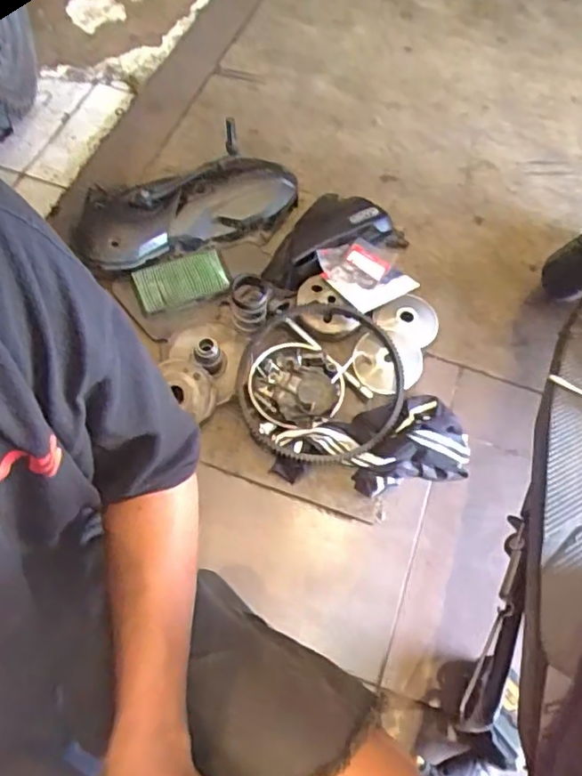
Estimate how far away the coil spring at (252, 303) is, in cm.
102.6
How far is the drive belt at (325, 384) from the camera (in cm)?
100.8
